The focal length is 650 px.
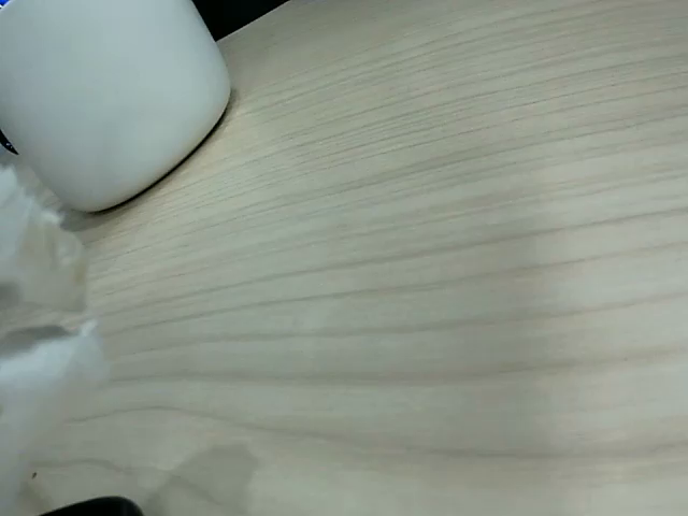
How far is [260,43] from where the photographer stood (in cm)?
27.1

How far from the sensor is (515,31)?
0.533 ft

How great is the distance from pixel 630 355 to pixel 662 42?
8.9 cm

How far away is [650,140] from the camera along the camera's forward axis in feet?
0.34

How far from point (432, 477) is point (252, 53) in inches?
9.13

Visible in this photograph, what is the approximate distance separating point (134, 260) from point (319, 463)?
0.10 metres

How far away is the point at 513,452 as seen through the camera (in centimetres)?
7.6

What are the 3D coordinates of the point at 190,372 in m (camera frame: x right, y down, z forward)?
(-0.035, 0.019, 0.119)

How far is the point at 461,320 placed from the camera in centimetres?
9.7

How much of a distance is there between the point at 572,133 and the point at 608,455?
0.07 metres

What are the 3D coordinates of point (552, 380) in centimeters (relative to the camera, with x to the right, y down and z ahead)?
(2.4, 1.4, 8.1)

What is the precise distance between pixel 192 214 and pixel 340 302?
74 millimetres

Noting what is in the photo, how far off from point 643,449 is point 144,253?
0.14m

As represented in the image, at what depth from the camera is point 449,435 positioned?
82 millimetres

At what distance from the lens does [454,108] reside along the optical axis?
14.5 centimetres

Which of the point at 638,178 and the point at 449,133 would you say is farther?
the point at 449,133

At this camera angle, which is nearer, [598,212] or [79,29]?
[598,212]

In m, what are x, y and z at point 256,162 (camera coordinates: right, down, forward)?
(-0.032, -0.030, 0.173)

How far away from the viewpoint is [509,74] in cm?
14.5

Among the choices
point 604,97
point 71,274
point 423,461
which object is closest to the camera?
point 423,461

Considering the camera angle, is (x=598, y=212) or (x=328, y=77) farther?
(x=328, y=77)

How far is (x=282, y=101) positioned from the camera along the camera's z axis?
0.20 m

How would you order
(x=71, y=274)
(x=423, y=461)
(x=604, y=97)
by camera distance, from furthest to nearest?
(x=71, y=274)
(x=604, y=97)
(x=423, y=461)
